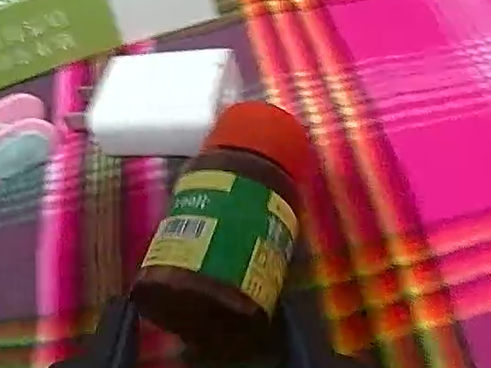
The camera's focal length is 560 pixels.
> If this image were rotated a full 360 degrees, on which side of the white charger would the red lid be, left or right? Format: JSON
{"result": "right"}
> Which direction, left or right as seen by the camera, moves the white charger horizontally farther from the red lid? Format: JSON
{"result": "left"}
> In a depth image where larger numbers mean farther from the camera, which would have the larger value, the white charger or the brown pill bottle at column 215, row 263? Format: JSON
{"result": "the white charger"}
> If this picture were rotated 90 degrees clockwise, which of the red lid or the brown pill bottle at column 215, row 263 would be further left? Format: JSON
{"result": "the brown pill bottle"}
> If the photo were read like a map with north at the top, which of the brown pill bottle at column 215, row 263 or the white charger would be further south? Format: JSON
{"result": "the brown pill bottle"}
